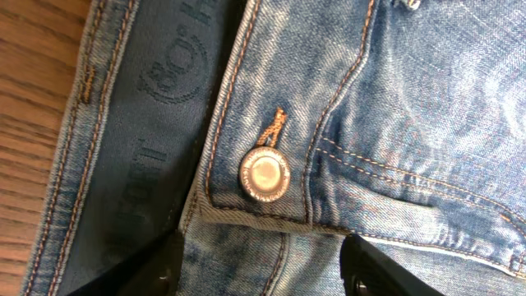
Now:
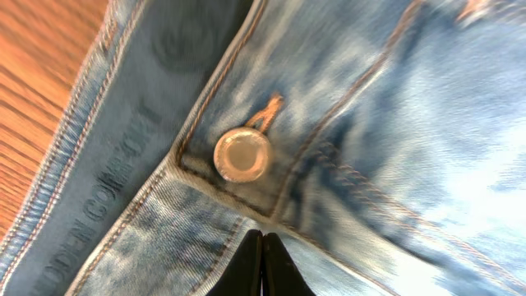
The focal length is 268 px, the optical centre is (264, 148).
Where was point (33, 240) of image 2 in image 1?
out of view
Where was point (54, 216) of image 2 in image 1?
out of view
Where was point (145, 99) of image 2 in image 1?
moved
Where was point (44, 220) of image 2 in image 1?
out of view
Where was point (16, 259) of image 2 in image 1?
out of view
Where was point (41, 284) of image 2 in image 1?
out of view
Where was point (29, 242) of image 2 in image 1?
out of view
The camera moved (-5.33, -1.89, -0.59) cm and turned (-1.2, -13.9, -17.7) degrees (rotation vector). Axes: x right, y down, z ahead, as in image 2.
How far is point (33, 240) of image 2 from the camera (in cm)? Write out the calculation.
Same point in image 1: out of view, so can't triangulate
Depth ≈ 11.0 cm
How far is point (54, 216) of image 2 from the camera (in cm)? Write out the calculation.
Same point in image 1: out of view, so can't triangulate
Depth ≈ 10.7 cm
